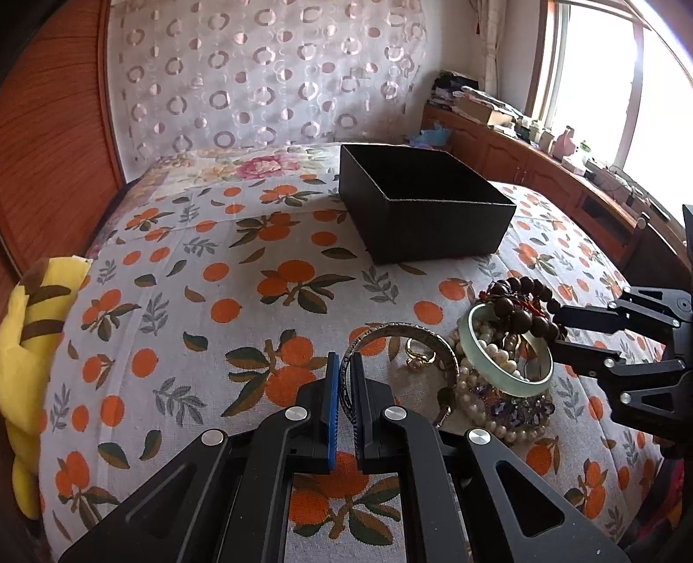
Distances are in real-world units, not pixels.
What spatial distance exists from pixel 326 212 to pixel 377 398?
0.661ft

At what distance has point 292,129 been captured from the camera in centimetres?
176.8

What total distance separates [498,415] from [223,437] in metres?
0.133

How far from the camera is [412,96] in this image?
69.29 inches

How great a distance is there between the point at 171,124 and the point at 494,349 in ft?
7.205

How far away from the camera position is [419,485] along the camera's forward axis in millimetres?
48

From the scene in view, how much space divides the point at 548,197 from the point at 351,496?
4.994ft

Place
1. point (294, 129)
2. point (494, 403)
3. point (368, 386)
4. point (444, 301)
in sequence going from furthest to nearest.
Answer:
point (294, 129) → point (444, 301) → point (494, 403) → point (368, 386)

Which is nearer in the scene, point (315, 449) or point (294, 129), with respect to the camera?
point (315, 449)

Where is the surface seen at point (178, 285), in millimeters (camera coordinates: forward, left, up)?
(176, 127, -2)

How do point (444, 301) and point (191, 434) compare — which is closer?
point (191, 434)

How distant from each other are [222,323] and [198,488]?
4.87 inches

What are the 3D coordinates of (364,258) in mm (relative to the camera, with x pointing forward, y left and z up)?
(211, -14, 18)

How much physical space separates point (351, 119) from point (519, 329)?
6.924 ft

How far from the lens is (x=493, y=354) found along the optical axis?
12.6 cm

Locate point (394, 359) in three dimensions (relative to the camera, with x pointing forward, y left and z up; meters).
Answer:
(0.149, -0.028, -0.045)

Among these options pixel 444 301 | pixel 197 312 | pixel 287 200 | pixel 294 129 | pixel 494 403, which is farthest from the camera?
pixel 294 129

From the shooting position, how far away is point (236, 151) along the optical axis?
3.769 feet

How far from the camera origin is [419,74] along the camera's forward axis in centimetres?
162.5

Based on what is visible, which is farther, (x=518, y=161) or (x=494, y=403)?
(x=518, y=161)

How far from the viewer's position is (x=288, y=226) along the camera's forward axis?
23.6 cm

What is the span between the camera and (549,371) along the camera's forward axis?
11.6 cm

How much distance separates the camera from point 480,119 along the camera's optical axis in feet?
4.562
